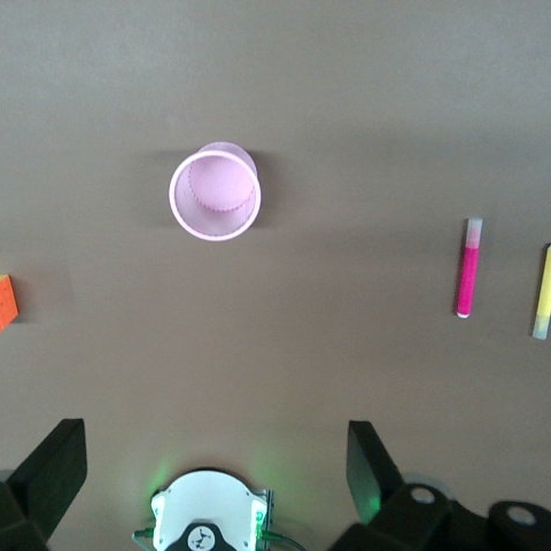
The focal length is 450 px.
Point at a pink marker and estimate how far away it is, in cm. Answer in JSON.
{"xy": [474, 223], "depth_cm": 53.5}
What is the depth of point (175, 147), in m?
0.511
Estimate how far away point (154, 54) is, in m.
0.473
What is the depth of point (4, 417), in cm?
67.1
